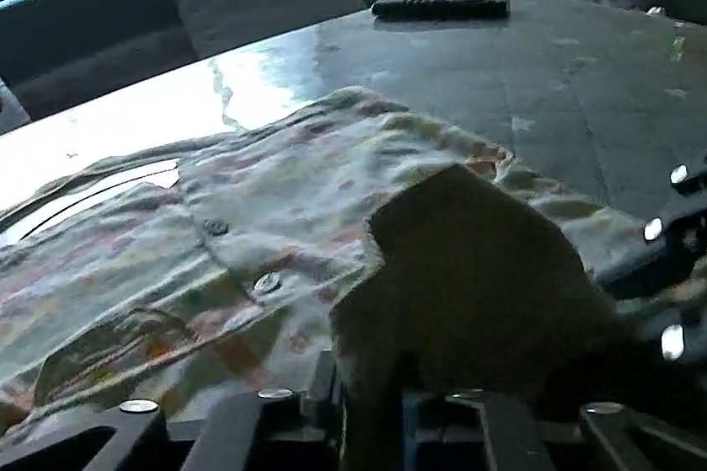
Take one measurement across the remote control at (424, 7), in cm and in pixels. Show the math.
True size ≈ 16.3 cm
Endpoints: (371, 9), (509, 5)
Size in the image = √((509 − 371)² + (9 − 5)²) = 138 px
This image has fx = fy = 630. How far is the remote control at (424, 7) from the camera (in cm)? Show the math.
Distance = focal length × true size ÷ size in the image = 630 × 16.3 ÷ 138 = 74.4 cm
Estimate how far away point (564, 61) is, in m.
0.53
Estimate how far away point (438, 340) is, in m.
0.15
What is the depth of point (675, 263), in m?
0.20
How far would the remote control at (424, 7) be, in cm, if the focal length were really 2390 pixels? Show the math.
Distance = focal length × true size ÷ size in the image = 2390 × 16.3 ÷ 138 = 282.3 cm
